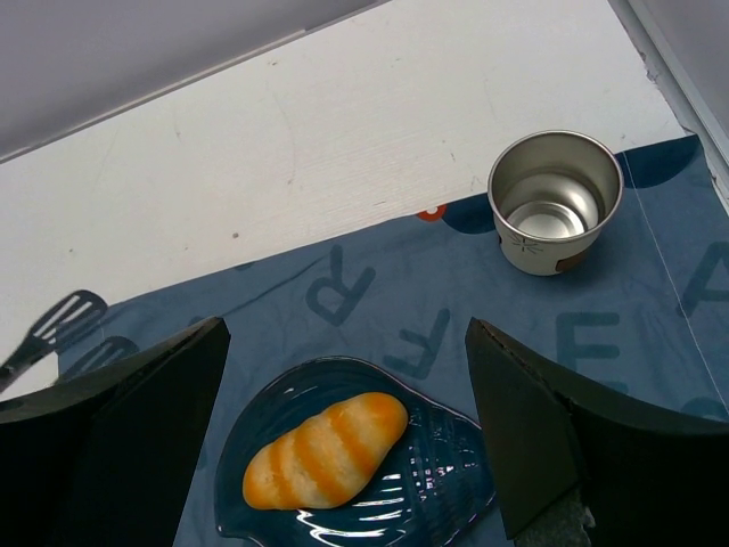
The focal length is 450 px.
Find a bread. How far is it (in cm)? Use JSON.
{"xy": [325, 450], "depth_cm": 29.8}
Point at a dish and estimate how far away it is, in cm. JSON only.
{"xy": [444, 491], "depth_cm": 29.4}
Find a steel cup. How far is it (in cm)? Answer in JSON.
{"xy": [555, 215], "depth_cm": 34.0}
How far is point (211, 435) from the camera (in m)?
0.371
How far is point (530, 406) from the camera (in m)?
0.100
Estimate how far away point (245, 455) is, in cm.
33.1
